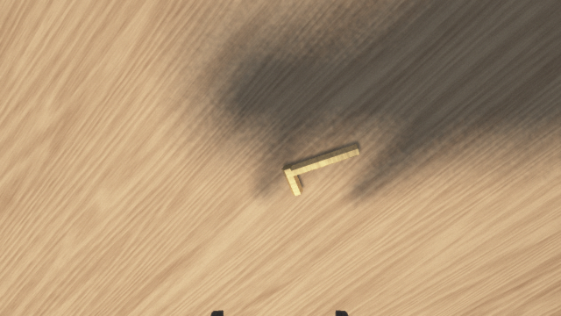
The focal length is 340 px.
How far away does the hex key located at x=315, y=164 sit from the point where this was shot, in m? Estimated at 0.148 m.
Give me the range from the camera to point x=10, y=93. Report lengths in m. Somewhere near 0.144 m.
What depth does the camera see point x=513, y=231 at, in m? I'd estimate 0.165 m.
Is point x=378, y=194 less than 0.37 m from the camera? yes
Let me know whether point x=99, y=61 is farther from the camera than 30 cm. no
